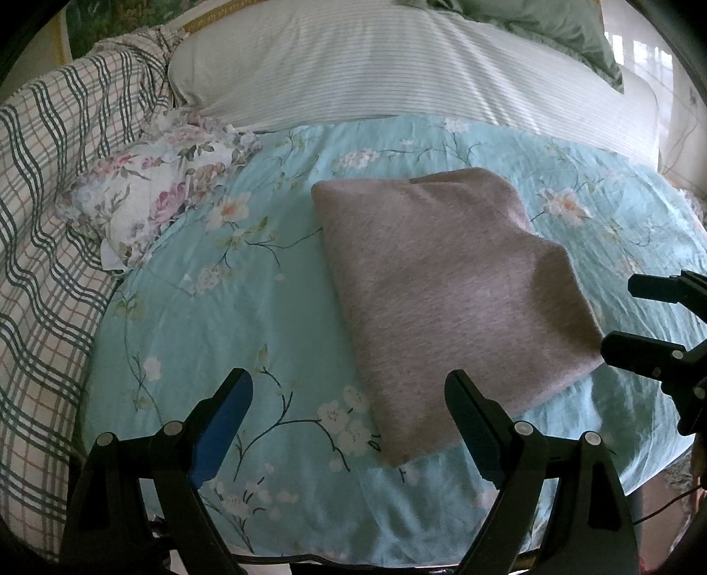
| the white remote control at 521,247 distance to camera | can't see any white remote control |
| farther from viewpoint the striped white pillow at 397,66 vs point 325,308 | the striped white pillow at 397,66 |
| the light-blue floral sheet at 248,309 camera depth | 284mm |
